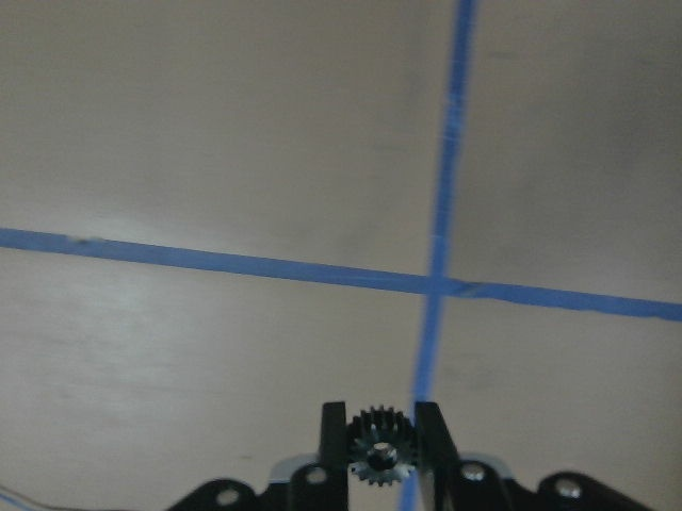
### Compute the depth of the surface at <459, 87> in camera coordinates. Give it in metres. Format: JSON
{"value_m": 0.250}

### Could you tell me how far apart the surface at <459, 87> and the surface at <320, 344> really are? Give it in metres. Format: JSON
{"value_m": 0.152}

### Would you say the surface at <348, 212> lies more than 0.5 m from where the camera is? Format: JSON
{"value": false}

